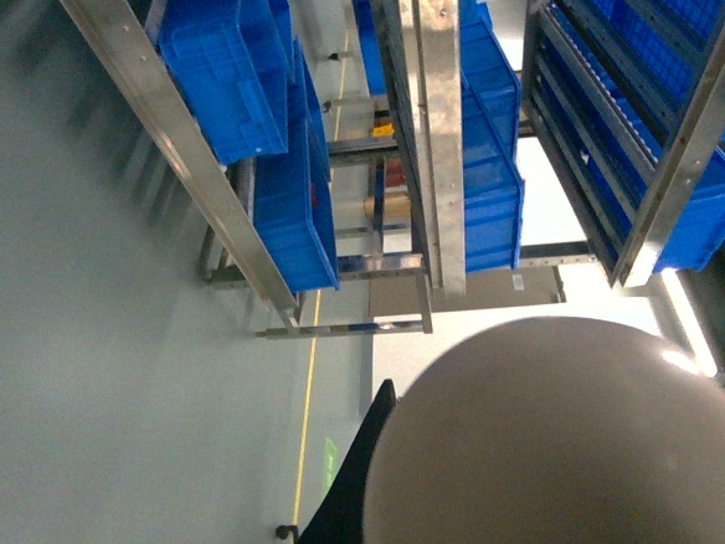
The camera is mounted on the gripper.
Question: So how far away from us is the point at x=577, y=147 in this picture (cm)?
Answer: approx. 164.1 cm

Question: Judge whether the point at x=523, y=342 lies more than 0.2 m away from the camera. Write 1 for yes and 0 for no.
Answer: 0

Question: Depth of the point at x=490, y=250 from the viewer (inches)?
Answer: approx. 54.7 in

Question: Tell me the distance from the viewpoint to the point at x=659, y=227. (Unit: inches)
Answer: approx. 47.8 in

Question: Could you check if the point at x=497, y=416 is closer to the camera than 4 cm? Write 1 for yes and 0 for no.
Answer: 0

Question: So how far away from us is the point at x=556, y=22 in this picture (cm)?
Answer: approx. 159.9 cm

